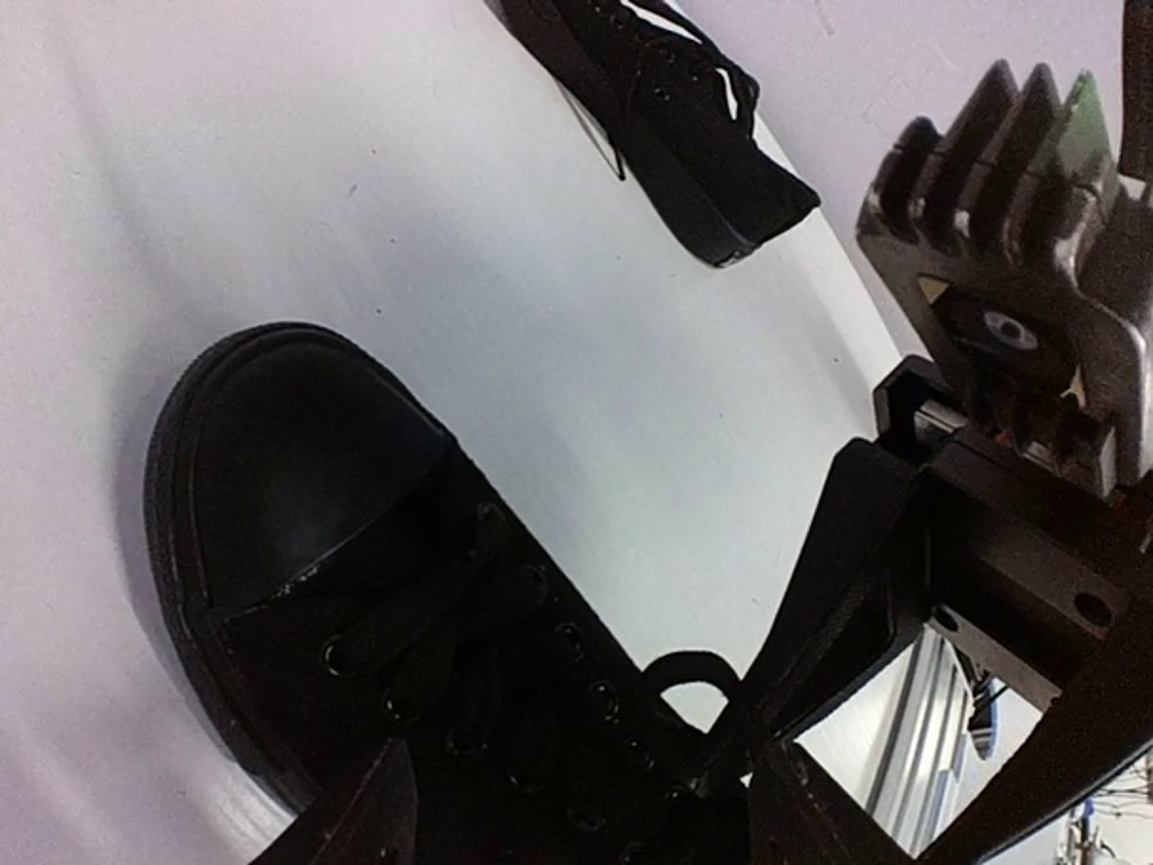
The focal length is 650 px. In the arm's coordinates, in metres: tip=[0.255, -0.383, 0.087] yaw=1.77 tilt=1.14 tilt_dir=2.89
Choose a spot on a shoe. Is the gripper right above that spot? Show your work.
Shoe: pixel (648, 80)
Where the gripper would land: (450, 768)
Error right in the image ≈ 0.064 m
Error up in the image ≈ 0.315 m
Image right, in the arm's axes = (cos(yaw), sin(yaw)) = (cos(1.77), sin(1.77)) = (-0.198, 0.980)
Image up, in the arm's axes = (-sin(yaw), cos(yaw)) = (-0.980, -0.198)
Move = error right × image right + error up × image up = 0.064 × (-0.198, 0.980) + 0.315 × (-0.980, -0.198) = (-0.321, 0.000) m
Goal = tip + move = (0.255, -0.383) + (-0.321, 0.000) = (-0.066, -0.383) m
Distance to move = √((-0.321)² + 0.000²) = 0.321 m
Lined up (within 0.02 m)? 0.321 ≥ 0.02, so no
